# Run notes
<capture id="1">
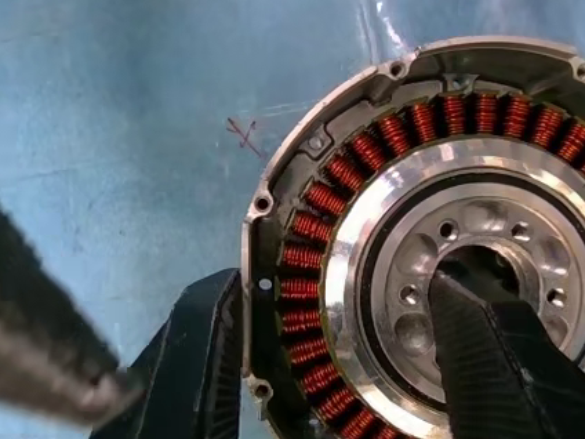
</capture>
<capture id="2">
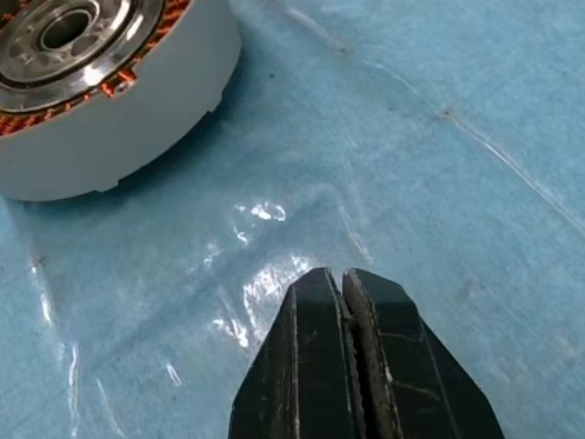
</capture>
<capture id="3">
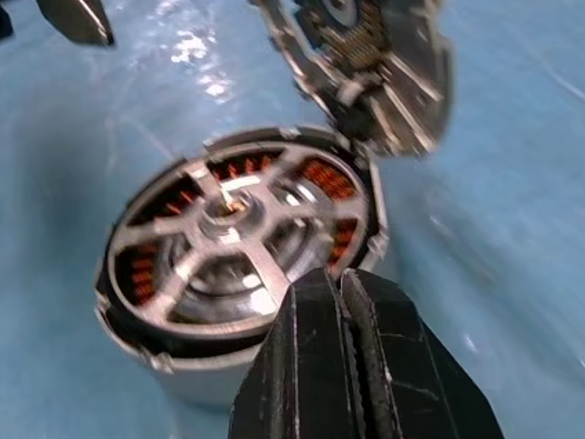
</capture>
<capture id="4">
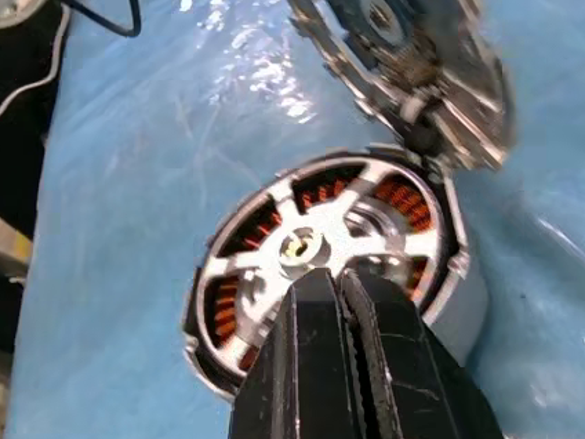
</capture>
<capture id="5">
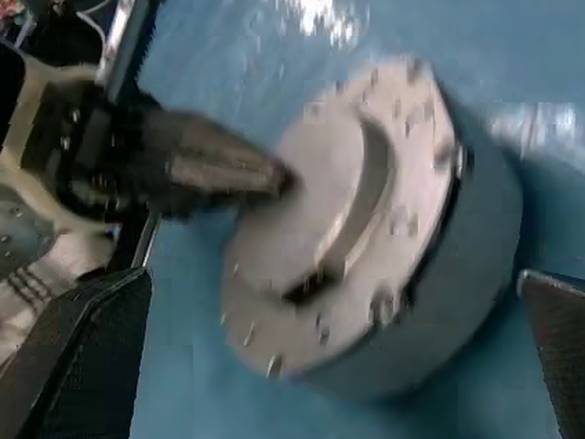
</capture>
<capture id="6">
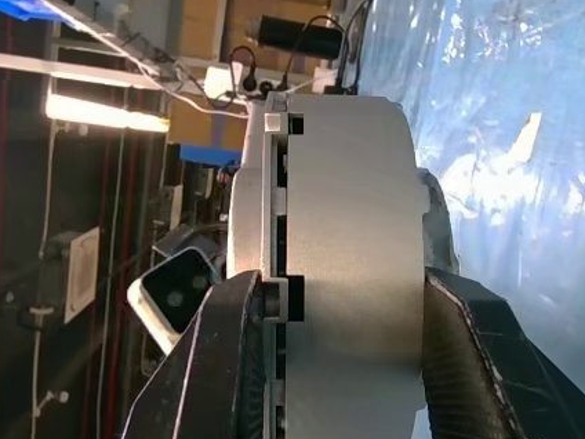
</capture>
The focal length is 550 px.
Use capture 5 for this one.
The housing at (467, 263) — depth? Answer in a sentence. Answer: Its depth is about 0.124 m.
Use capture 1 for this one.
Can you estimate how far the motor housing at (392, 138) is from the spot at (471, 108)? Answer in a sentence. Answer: My estimate is 0.016 m.
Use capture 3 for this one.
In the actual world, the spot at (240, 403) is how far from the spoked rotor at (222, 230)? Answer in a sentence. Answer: I'd say 0.092 m.
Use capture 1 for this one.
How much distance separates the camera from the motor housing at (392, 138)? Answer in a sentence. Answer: Its depth is about 0.099 m.
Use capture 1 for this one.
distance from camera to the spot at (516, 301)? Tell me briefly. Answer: About 0.079 m.
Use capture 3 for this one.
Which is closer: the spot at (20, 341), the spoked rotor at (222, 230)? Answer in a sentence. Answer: The spoked rotor at (222, 230) is in front.
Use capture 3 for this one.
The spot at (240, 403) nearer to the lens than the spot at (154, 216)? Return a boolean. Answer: true
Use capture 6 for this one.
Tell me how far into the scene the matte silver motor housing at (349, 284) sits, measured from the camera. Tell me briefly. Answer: Roughly 0.092 m.
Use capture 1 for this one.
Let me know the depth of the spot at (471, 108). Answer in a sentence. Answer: It's about 0.100 m away.
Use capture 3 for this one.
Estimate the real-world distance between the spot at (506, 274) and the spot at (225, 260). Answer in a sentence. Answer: My estimate is 0.083 m.
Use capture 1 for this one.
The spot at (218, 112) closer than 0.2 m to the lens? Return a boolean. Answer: true
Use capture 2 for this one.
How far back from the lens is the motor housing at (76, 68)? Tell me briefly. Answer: Maybe 0.140 m.
